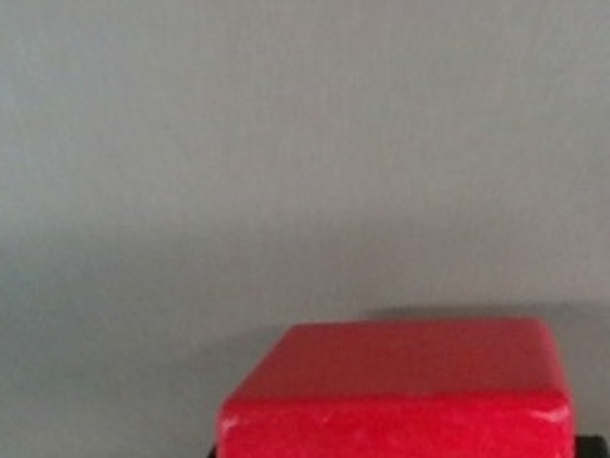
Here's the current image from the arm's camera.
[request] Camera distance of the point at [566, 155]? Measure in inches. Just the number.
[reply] 7.0
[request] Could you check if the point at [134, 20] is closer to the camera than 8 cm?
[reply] Nope
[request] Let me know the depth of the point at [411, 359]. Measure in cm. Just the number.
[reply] 15.4
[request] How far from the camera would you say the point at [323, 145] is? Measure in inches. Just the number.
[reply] 7.4
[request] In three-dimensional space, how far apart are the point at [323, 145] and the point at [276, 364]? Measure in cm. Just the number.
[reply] 5.0
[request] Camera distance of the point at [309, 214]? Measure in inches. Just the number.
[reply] 7.5
